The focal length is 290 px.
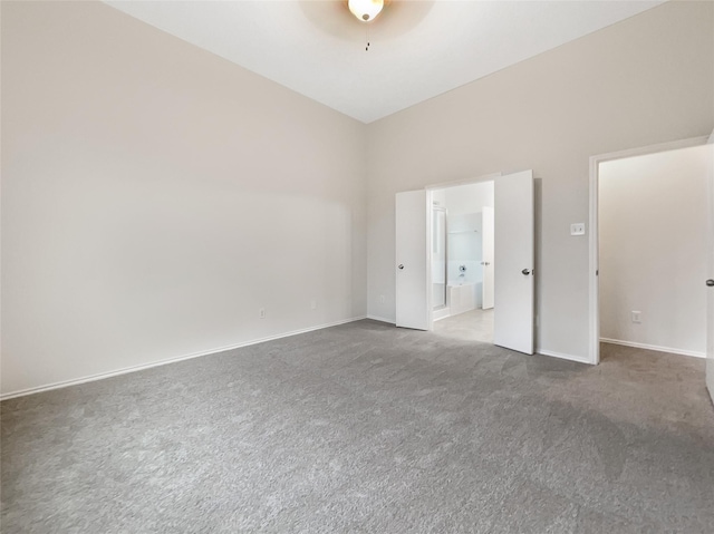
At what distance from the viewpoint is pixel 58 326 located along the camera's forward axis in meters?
2.43

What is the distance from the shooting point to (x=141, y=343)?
2.81 m

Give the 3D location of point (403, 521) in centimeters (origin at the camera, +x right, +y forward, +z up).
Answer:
(19, 119, -104)

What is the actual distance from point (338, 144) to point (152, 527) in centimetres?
456

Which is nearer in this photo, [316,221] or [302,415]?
[302,415]

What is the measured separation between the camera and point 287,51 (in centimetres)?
317

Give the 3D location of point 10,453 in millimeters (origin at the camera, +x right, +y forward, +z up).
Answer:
(-1900, 1605, -1022)

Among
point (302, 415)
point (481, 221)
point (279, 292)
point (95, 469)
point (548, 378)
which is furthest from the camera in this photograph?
point (481, 221)

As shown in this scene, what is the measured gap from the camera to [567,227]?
3.04m

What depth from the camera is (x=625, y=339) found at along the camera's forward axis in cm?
357

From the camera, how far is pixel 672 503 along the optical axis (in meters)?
1.27

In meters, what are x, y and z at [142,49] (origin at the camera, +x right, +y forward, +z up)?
(-2.04, 2.78, 2.07)

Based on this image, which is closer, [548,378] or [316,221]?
[548,378]

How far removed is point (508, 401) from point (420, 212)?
279 cm

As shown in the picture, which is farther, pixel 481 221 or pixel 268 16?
pixel 481 221

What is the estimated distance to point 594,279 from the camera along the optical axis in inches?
113

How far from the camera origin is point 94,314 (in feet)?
8.46

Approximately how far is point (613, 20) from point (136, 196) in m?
4.73

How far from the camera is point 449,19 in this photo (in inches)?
106

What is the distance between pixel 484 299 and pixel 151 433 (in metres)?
5.61

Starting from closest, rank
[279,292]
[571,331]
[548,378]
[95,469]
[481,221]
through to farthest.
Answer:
[95,469]
[548,378]
[571,331]
[279,292]
[481,221]

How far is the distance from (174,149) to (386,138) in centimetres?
305

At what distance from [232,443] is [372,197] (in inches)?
159
